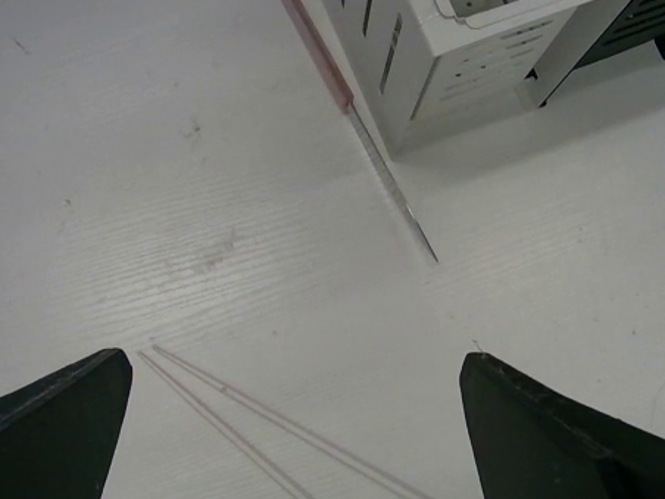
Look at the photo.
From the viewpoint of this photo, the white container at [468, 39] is 26.7cm away.
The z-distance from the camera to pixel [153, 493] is 33.2cm.
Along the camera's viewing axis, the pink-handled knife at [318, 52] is 39.9cm out.
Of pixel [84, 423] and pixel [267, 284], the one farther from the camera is pixel [267, 284].
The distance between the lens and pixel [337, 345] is 35.9cm.
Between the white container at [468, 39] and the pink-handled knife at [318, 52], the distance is 15.5cm.
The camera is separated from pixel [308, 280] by 36.7cm.
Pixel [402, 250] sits 37.5cm from the camera.
